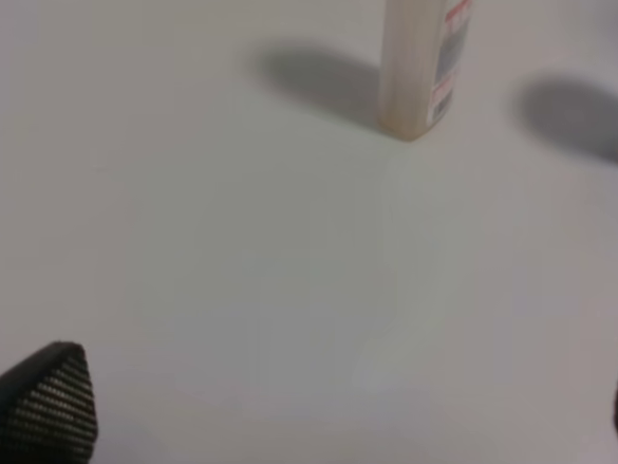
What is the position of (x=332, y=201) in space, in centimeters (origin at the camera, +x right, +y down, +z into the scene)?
(1.5, -2.0, 41.2)

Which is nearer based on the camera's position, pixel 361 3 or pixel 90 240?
pixel 90 240

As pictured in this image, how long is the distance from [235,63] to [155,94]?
6.8 cm

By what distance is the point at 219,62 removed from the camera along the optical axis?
504 mm

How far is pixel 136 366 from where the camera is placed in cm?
33.5

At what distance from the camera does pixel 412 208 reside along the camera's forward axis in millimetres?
409

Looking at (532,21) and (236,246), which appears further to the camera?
(532,21)

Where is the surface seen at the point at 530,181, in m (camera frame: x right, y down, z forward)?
(0.147, -0.034, 0.426)

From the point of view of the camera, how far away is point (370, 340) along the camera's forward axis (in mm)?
347

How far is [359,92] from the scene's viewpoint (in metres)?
0.483

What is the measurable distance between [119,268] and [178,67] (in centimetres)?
19.4

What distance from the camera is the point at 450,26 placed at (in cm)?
38.5

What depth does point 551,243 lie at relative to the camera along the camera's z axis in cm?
39.2

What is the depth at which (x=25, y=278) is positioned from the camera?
0.370 meters

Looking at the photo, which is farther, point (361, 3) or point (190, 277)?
point (361, 3)

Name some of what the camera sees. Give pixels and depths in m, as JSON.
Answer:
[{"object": "bottle", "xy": [427, 52], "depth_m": 0.391}]

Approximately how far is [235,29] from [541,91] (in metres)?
0.249

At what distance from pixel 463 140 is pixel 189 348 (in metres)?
0.240
